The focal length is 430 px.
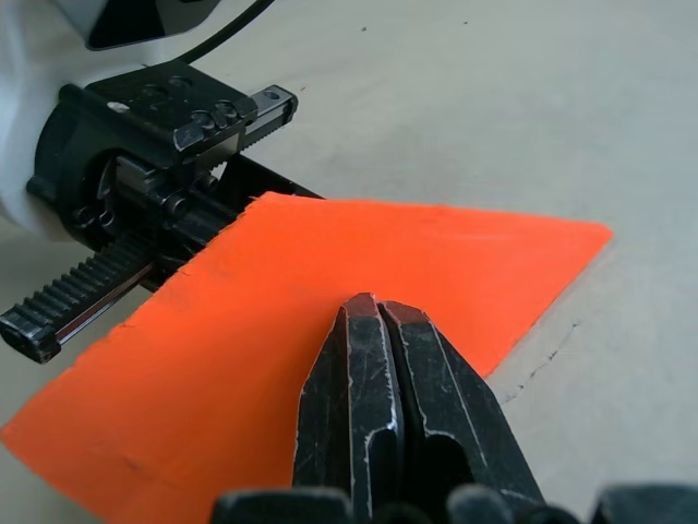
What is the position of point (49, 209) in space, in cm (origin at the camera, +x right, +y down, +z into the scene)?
(-8.5, -1.4, 12.0)

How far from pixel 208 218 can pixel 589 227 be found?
11.4 cm

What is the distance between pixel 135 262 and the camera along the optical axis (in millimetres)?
117

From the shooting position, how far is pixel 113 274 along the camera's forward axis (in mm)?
112

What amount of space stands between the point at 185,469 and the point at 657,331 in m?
0.122

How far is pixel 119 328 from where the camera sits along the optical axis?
11.0 cm

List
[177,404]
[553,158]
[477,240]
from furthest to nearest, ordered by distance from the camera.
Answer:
[553,158]
[477,240]
[177,404]

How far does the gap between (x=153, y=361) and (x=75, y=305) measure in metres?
0.024

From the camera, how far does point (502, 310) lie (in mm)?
105

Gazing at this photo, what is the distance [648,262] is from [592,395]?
0.150 feet

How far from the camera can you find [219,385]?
0.321ft

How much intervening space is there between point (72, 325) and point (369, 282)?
0.074 meters

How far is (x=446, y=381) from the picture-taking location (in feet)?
0.218

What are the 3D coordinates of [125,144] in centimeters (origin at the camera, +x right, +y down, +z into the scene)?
(-5.8, -2.9, 10.9)

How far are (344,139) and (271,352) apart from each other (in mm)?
133

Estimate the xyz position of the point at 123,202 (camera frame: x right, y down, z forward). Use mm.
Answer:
(-64, -16, 121)

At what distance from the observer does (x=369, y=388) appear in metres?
0.064

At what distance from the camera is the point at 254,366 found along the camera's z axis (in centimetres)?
10.0

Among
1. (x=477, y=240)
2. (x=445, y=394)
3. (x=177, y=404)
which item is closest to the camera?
(x=445, y=394)

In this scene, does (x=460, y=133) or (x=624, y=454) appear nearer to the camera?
(x=624, y=454)

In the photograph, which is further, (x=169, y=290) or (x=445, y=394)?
(x=169, y=290)

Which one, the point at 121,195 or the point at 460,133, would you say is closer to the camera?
the point at 121,195

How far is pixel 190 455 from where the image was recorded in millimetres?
91
